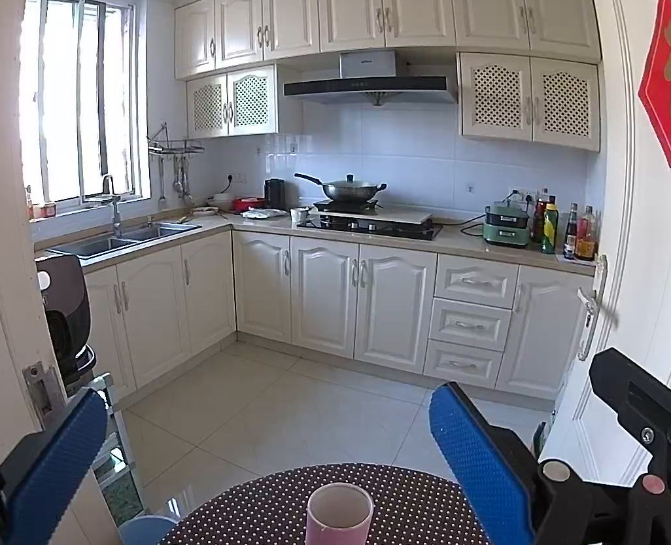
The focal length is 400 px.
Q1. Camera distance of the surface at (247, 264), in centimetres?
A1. 232.9 centimetres.

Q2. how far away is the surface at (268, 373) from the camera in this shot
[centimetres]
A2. The depth is 212.0 centimetres.

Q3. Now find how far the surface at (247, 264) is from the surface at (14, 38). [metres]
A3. approx 2.099 metres

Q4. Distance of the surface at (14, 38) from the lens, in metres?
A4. Depth: 0.250 metres.

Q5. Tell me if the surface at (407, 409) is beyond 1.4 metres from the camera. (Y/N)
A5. Y

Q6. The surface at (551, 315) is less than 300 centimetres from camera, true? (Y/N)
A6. Y

